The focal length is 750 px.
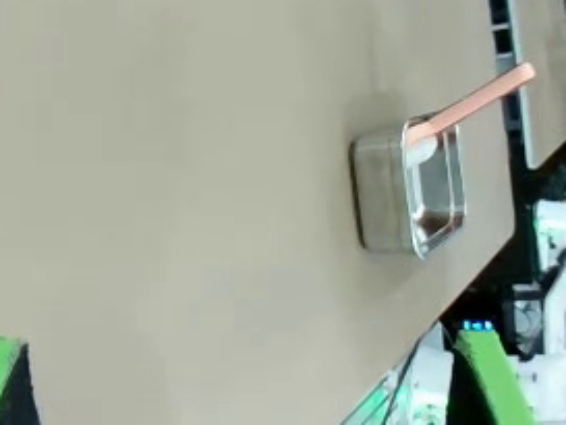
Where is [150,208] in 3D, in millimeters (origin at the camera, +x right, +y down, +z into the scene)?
(-77, -2, 431)

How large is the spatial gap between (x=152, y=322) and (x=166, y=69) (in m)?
0.152

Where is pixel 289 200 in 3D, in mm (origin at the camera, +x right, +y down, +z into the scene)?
(5, -9, 574)

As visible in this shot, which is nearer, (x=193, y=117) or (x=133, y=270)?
(x=133, y=270)

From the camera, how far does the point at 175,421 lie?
0.441 metres

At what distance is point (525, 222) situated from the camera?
2.102m

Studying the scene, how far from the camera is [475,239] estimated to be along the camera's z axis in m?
1.030

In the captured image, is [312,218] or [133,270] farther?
[312,218]

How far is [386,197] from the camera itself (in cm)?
66.3

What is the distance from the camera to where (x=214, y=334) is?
481 millimetres

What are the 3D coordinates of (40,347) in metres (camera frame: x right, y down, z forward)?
(-0.117, 0.067, 0.352)

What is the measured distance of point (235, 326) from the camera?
0.501 m

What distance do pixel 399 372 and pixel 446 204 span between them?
419 mm

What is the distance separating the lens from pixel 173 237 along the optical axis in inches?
17.64

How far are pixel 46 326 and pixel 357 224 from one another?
1.241ft

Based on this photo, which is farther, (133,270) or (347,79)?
(347,79)

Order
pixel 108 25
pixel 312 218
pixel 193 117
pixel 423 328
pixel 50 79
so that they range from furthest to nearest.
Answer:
pixel 423 328 > pixel 312 218 > pixel 193 117 > pixel 108 25 > pixel 50 79

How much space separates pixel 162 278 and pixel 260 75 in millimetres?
185

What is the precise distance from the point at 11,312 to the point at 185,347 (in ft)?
0.455

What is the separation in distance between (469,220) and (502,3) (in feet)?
4.347

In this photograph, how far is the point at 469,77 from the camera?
3.496 feet

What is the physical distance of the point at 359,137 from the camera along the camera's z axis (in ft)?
2.271

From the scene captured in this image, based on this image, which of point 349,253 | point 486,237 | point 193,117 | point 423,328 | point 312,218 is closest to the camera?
point 193,117
